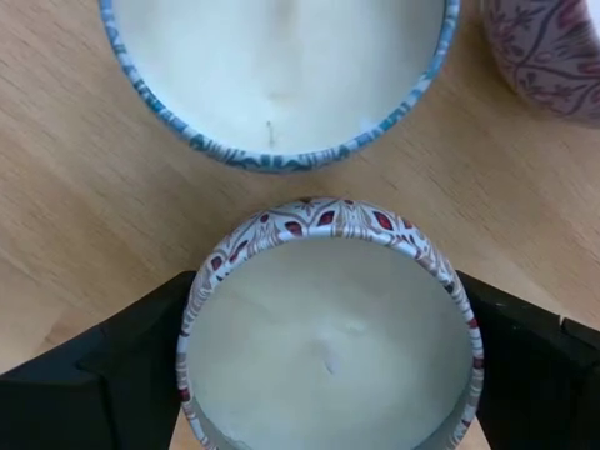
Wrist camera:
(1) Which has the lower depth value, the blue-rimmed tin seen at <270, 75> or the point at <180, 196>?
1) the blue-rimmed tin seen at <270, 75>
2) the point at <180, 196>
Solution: 1
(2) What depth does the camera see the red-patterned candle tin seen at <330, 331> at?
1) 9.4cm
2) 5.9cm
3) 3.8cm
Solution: 1
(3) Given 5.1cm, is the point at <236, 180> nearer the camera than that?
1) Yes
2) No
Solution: 2
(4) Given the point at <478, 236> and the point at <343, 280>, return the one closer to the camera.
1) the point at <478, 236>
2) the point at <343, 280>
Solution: 2
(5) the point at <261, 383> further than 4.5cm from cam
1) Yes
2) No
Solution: 1
